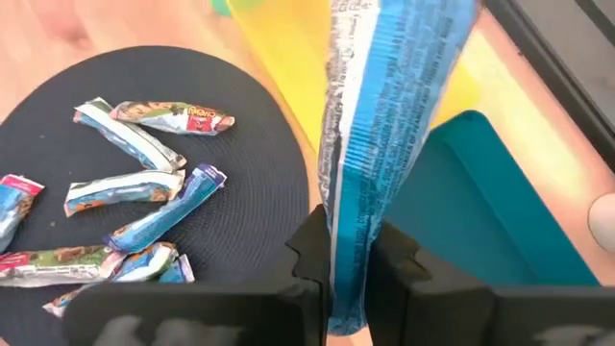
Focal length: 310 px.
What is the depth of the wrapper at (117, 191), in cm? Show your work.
True span ≈ 12.7 cm
Endpoints: (66, 200), (182, 181)
Span in pixels = √((182 - 66)² + (200 - 181)²) = 118 px
Depth = focal length × true span / span in pixels = 310 × 12.7 / 118 = 33.4 cm
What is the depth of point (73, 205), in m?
0.33
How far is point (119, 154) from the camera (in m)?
0.37
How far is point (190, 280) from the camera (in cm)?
31.6
